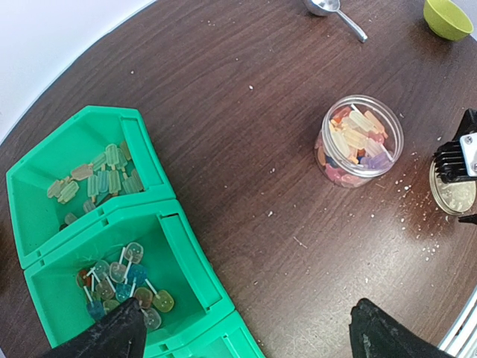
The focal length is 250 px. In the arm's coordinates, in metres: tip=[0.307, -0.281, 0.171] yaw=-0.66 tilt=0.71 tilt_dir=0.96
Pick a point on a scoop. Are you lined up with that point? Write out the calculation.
Scoop: pixel (315, 9)
Where the gripper would land if it went straight down: (254, 282)
Gap right in the picture: about 0.099 m
Gap up in the picture: about 0.373 m
Picture right, in the arm's axes = (cos(yaw), sin(yaw)) = (cos(-0.66), sin(-0.66)) = (0.790, -0.613)
Picture up, in the arm's axes = (-sin(yaw), cos(yaw)) = (0.613, 0.790)
Move = gap right * picture right + gap up * picture up = 0.099 * (0.790, -0.613) + 0.373 * (0.613, 0.790) = (0.307, 0.234) m
Target = tip + move = (0.307, -0.281) + (0.307, 0.234) = (0.614, -0.047) m
Distance to move = sqrt(0.307^2 + 0.234^2) = 0.386 m
Lined up (within 0.02 m)? 0.386 >= 0.02, so no
